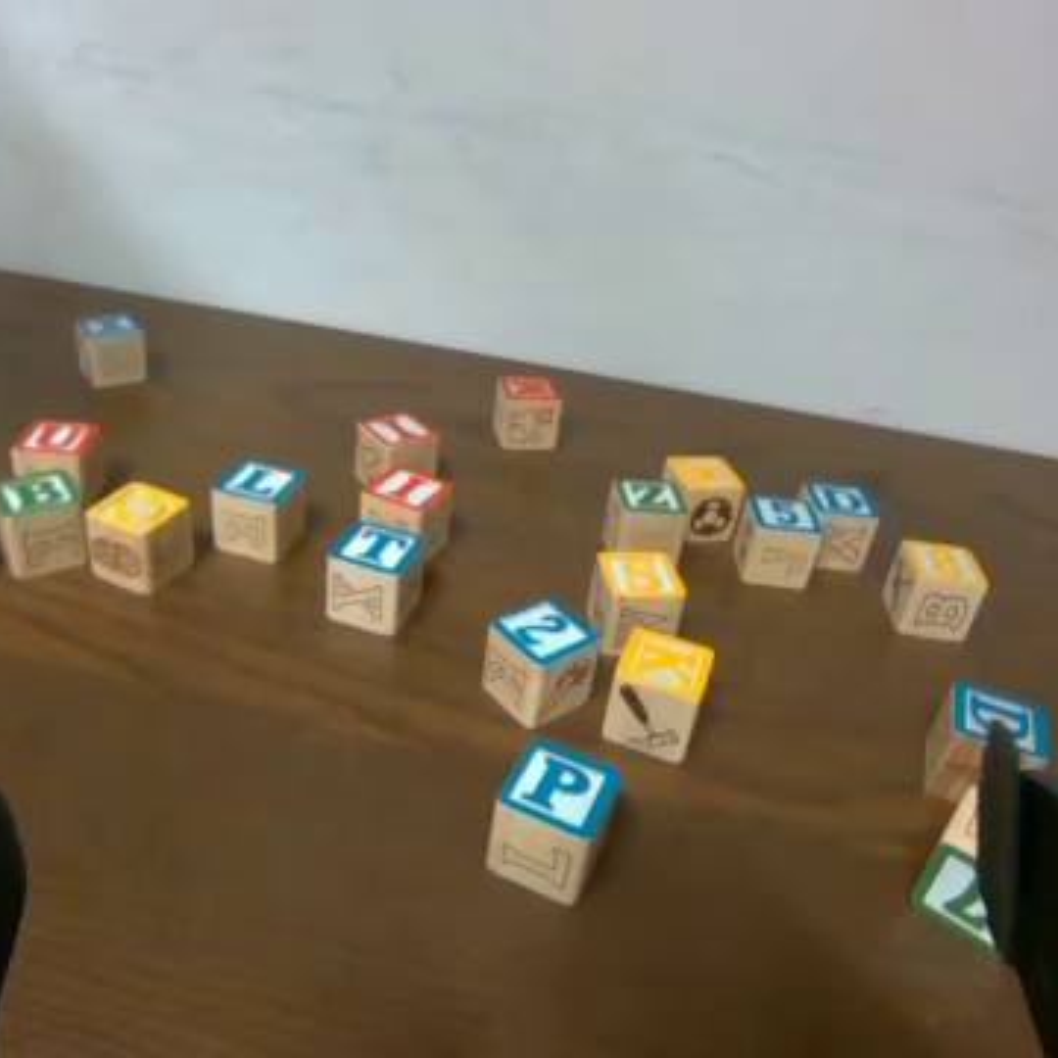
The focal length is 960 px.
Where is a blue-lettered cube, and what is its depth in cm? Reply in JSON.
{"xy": [545, 645], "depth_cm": 33.3}
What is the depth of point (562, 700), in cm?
34.2
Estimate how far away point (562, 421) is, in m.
0.554
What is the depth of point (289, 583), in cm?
40.0
